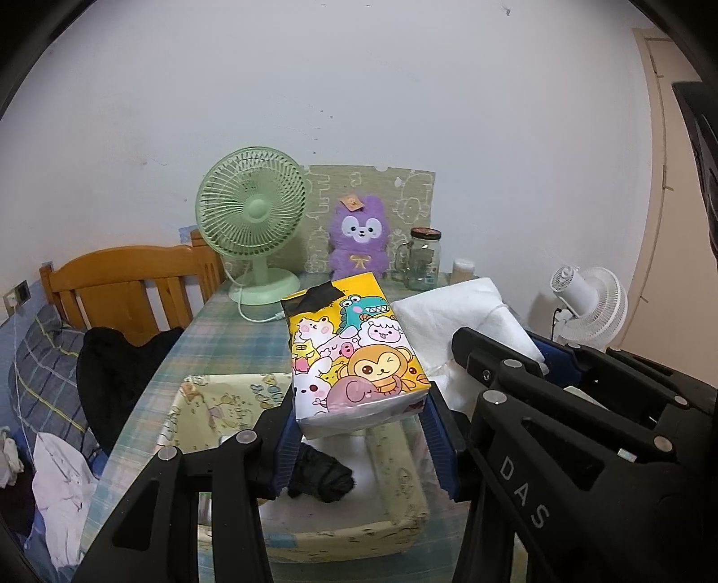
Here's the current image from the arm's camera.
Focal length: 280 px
Is the spot at pixel column 205, row 231 more distant from the camera than 40 inches?
=> no
Depth to the spot at pixel column 437, row 487, please.
=> 9 inches
Is the spot at pixel column 160, row 354 nearer to the camera than the spot at pixel column 514, row 371, or the other way round?
=> the spot at pixel column 514, row 371
Give me the range from the camera to the spot at pixel column 453, row 428.
=> 3 inches
Given the spot at pixel column 540, row 395 and the spot at pixel column 272, row 397, return the one closer to the camera.
=> the spot at pixel column 540, row 395
Q: distance between the spot at pixel column 453, row 428 and the spot at pixel column 540, row 395?
=> 1 inch
Now find how far the spot at pixel column 437, row 487 is from the spot at pixel column 160, row 354.
=> 33 inches
